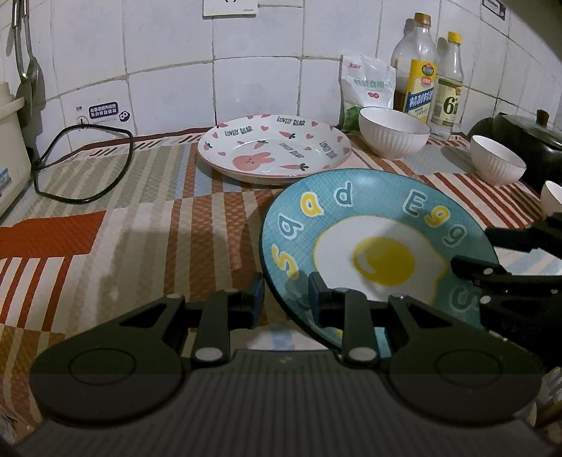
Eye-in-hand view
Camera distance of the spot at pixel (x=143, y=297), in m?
Somewhere near 0.182 meters.
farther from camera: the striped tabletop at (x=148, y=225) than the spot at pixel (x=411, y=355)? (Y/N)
Y
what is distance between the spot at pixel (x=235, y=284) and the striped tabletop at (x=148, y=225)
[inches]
Somewhere around 4.8 inches.
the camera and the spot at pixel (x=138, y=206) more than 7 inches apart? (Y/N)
Y
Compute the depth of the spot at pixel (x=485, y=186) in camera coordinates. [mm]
Maybe 346 millimeters.
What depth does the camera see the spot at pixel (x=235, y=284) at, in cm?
That's 19.9 centimeters.
